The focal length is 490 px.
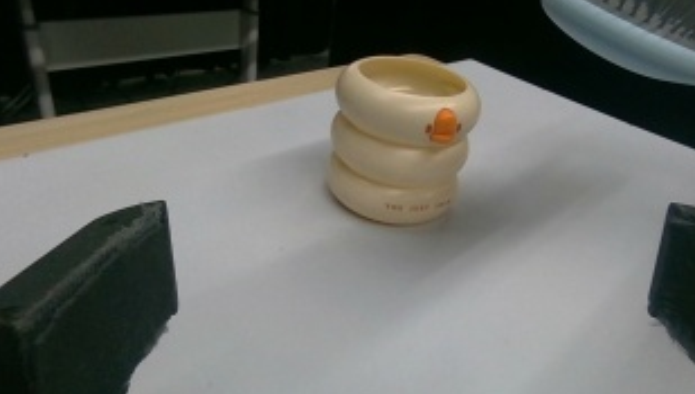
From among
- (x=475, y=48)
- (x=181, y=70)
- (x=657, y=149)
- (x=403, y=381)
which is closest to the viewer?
(x=403, y=381)

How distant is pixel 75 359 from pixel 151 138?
0.383 m

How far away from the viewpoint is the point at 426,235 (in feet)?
1.163

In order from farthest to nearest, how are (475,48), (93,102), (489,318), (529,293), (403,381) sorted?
1. (93,102)
2. (475,48)
3. (529,293)
4. (489,318)
5. (403,381)

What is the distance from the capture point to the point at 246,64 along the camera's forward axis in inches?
75.40

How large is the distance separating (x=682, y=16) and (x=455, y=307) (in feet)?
0.626

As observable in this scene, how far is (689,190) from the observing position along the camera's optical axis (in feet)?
1.563

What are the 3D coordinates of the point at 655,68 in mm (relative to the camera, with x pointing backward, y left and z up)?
(-190, -125, 52)

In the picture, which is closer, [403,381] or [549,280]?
[403,381]

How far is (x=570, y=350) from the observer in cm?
28.1

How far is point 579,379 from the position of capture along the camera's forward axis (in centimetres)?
26.5

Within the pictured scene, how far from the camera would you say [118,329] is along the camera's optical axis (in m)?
0.073

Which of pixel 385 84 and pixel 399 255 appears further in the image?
pixel 385 84

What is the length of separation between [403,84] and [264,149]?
0.134 meters

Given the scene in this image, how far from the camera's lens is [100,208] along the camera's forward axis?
0.332 metres

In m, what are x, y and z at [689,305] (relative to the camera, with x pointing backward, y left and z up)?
(-0.079, -0.057, -0.018)

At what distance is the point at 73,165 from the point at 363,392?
0.274 meters

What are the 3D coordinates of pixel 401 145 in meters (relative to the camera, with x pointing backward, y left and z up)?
(-0.320, -0.036, 0.034)

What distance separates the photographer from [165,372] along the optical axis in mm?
237

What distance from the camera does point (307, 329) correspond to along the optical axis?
0.269 metres

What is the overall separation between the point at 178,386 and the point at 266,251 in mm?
105
